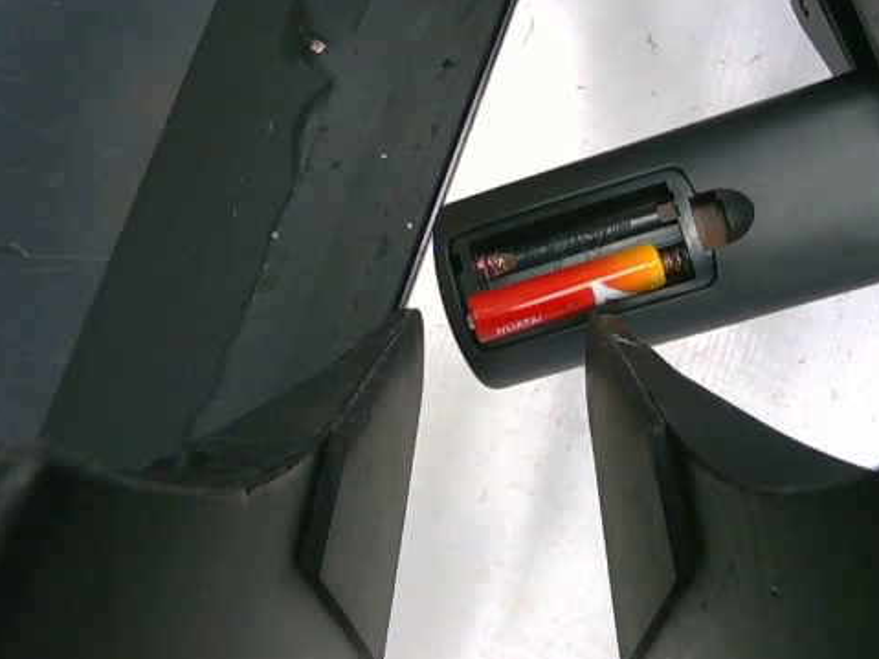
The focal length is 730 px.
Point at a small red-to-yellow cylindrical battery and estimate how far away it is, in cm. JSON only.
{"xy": [525, 305], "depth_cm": 15.7}
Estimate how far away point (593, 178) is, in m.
0.162
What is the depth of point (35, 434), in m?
0.320
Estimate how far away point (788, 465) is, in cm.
7.3
